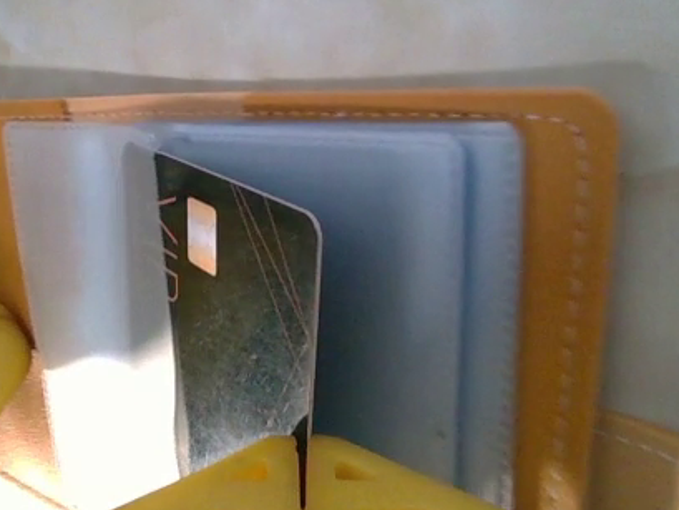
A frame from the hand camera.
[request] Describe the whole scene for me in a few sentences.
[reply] An open holder with a stitched tan cover and clear plastic sleeves lies on a pale surface. A dark card with a chip is partly inside one of the sleeves, and yellow gripper fingers reach in from the bottom of the view. Bright light falls on the lower left part of the holder.
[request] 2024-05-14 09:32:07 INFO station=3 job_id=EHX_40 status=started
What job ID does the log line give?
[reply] The job ID in the log line is EHX_40.
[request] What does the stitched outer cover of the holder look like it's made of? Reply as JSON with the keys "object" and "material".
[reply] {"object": "outer cover of the holder", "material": "leather or imitation leather"}
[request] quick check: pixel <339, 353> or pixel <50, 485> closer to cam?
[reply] pixel <339, 353>
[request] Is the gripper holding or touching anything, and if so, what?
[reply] The gripper's yellow fingertips appear to be pinching the edge of a dark card.
